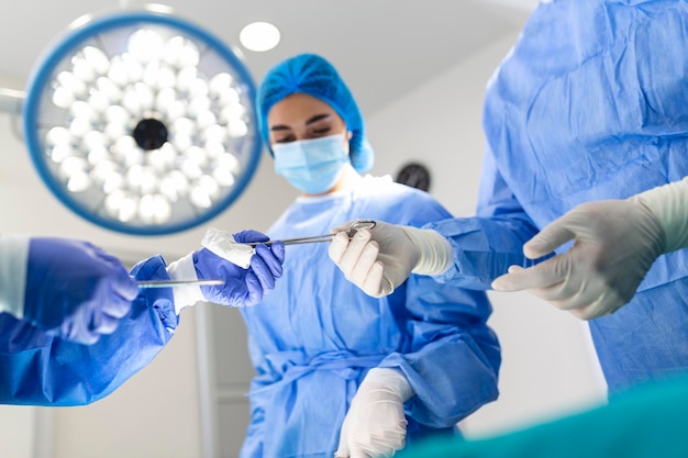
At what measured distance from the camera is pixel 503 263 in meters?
1.42

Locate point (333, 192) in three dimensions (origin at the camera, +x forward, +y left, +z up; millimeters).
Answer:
(1800, 26, 89)

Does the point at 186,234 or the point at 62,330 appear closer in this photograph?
the point at 62,330

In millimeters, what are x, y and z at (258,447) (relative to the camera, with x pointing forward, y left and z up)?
(1607, 187, -479)

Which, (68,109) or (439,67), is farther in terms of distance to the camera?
(439,67)

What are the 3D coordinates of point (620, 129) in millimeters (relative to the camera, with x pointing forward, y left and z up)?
(1310, -493, 179)

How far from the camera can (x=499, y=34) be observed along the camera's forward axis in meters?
3.13

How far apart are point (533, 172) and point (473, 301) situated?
296 millimetres

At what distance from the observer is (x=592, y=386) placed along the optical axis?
260cm

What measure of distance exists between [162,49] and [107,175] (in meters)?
0.20

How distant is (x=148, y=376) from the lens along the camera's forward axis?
115 inches

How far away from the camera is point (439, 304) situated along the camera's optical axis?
152cm

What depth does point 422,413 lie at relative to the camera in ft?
4.66

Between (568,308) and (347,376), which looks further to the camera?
(347,376)

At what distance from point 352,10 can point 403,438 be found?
2.04 meters

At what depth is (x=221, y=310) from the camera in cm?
323

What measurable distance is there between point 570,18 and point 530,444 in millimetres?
1178

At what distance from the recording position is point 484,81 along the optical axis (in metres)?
3.15

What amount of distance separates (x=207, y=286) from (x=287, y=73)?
735 mm

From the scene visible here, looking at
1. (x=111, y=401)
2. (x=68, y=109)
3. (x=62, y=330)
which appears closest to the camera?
(x=62, y=330)

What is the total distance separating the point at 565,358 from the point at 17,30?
238 centimetres

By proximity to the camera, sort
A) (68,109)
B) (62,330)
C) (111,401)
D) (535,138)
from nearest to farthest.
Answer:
(62,330) → (68,109) → (535,138) → (111,401)

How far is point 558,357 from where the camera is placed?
2.71 meters
